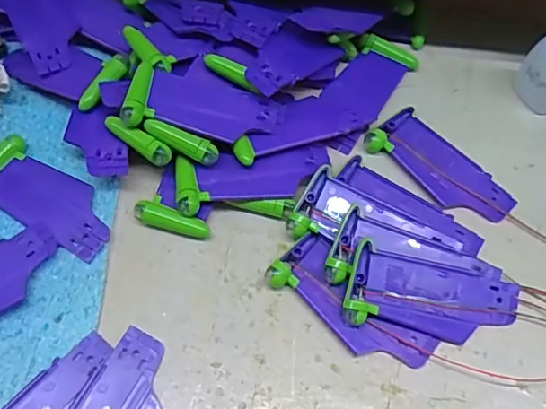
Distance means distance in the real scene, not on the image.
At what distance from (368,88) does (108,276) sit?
0.653ft

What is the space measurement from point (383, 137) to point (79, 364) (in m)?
0.212

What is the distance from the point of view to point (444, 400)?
26.9cm

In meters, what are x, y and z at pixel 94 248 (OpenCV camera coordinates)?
(-0.099, 0.024, 0.300)

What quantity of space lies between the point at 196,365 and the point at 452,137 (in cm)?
20.7

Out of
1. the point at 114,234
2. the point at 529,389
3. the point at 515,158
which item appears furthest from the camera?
the point at 515,158

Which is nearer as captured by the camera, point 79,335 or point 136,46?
point 79,335

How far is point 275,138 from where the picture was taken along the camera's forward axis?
319mm

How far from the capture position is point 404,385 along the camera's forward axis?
0.272m

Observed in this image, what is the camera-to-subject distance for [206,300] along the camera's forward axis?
0.290 m

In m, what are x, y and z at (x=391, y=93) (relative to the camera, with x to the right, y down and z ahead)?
(0.077, -0.072, 0.352)

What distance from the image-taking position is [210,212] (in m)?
0.312

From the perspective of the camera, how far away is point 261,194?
308mm

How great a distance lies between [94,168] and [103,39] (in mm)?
103

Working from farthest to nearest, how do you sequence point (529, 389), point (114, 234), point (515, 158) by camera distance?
point (515, 158)
point (114, 234)
point (529, 389)

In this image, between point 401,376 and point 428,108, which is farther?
point 428,108

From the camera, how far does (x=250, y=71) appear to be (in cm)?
32.0

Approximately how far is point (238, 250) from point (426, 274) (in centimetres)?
10.3

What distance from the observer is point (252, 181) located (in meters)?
0.312

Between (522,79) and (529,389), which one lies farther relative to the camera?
(522,79)

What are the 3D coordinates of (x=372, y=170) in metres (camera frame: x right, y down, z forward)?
(0.059, -0.020, 0.322)

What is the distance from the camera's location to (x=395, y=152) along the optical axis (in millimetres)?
331

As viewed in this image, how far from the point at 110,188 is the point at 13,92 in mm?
98
